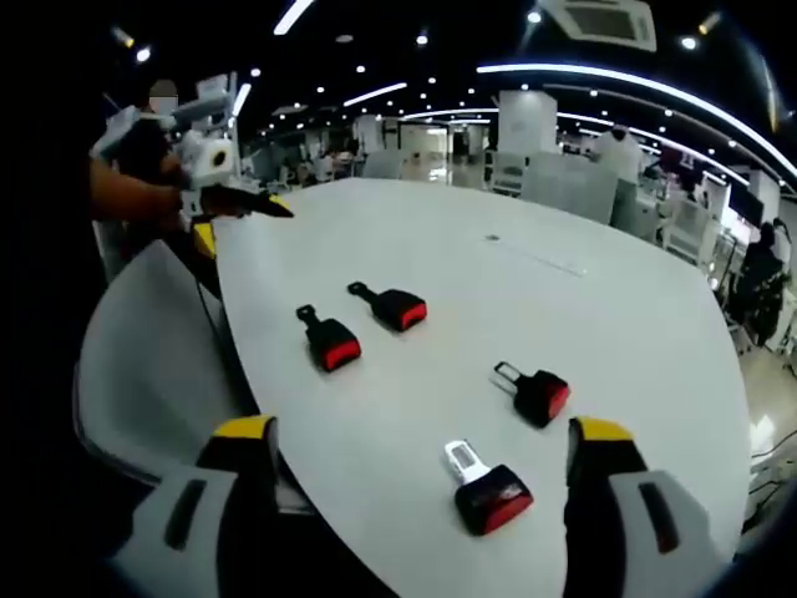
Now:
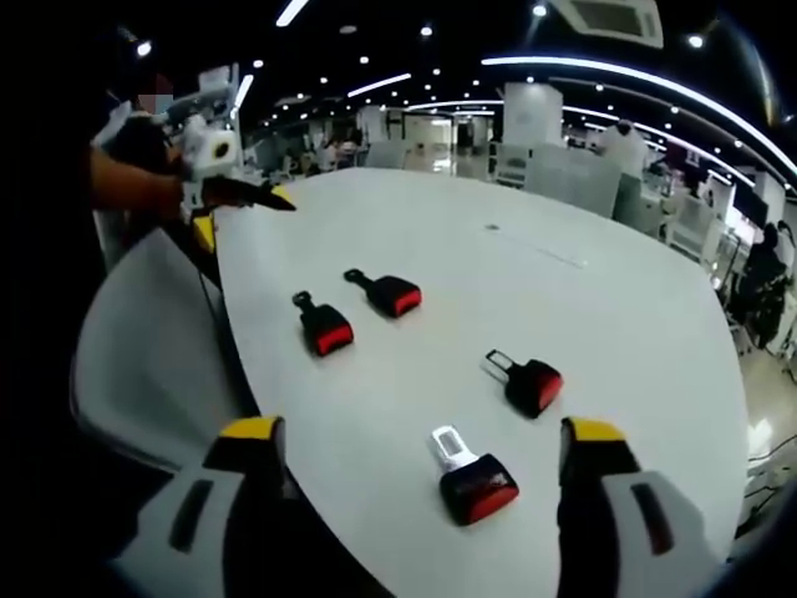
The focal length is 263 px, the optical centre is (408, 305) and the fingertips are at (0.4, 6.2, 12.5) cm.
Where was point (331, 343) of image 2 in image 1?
[339, 358]
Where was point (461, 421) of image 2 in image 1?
[472, 434]
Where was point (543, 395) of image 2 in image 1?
[552, 405]
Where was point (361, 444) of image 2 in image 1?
[373, 458]
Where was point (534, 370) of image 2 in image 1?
[542, 381]
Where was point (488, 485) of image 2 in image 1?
[503, 495]
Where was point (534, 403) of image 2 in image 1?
[543, 412]
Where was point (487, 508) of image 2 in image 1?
[502, 518]
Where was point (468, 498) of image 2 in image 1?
[483, 509]
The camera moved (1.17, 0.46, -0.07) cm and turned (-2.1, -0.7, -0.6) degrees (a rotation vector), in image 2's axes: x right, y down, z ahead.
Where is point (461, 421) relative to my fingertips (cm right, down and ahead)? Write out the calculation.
In image 1: (472, 434)
Lens distortion: too large to triangulate
Depth by eye: about 22.5 cm
Right of the camera: about 4.9 cm
Down from the camera: about 10.8 cm
Offset = (right, down, depth) - fingertips = (4.9, 10.8, 22.5) - (0.4, 6.2, 12.5) = (4.5, 4.6, 10.0) cm
Between the fingers? no
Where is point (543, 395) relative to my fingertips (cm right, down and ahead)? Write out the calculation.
In image 1: (552, 405)
Lens distortion: too large to triangulate
Depth by eye: about 20.9 cm
Right of the camera: about 12.4 cm
Down from the camera: about 8.3 cm
Offset = (right, down, depth) - fingertips = (12.4, 8.3, 20.9) - (0.4, 6.2, 12.5) = (12.0, 2.1, 8.4) cm
Between the fingers? no
